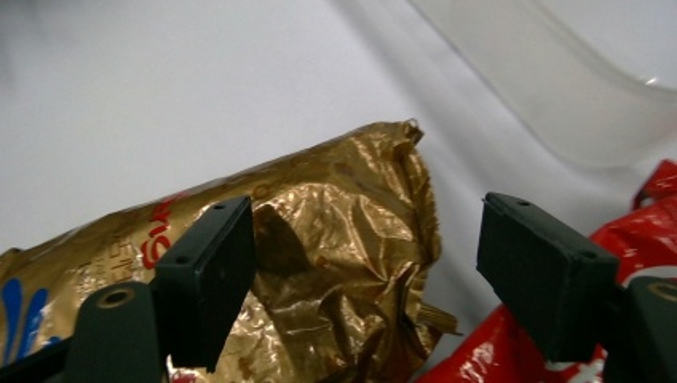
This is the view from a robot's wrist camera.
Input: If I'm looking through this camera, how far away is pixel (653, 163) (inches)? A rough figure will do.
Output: 5
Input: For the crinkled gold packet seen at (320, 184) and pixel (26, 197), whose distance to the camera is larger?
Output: pixel (26, 197)
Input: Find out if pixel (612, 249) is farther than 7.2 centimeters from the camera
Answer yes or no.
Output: Yes.
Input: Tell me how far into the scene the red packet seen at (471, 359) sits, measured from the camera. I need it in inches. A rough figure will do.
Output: 3
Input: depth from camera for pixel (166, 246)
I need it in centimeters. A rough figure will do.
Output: 11
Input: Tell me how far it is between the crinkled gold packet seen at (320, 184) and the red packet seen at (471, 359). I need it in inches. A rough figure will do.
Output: 2
